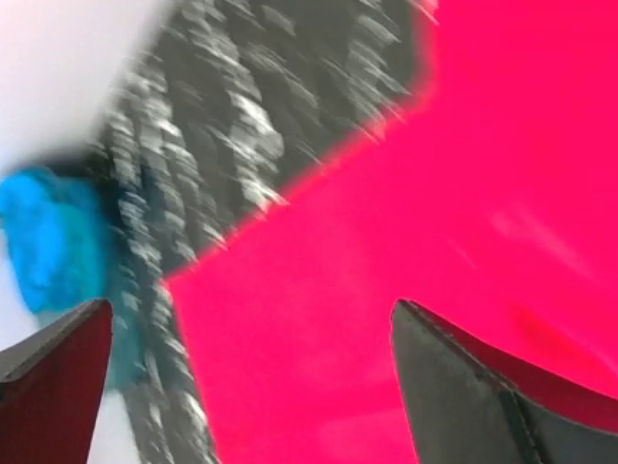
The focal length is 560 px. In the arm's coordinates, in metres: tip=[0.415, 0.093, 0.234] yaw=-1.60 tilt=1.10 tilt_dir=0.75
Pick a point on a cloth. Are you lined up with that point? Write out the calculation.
Cloth: at (528, 205)
Spot straight below the gripper: (611, 228)
Error right in the picture ≈ -0.043 m
Error up in the picture ≈ 0.007 m
Picture right, in the arm's axes = (cos(yaw), sin(yaw)) = (cos(-1.60), sin(-1.60)) = (-0.029, -1.000)
Picture up, in the arm's axes = (-sin(yaw), cos(yaw)) = (1.000, -0.029)
Move = error right * picture right + error up * picture up = -0.043 * (-0.029, -1.000) + 0.007 * (1.000, -0.029) = (0.008, 0.043) m
Target = tip + move = (0.415, 0.093) + (0.008, 0.043) = (0.423, 0.136) m
Length of the move = sqrt(0.008^2 + 0.043^2) = 0.044 m
Lined up (within 0.02 m)? 0.044 >= 0.02, so no
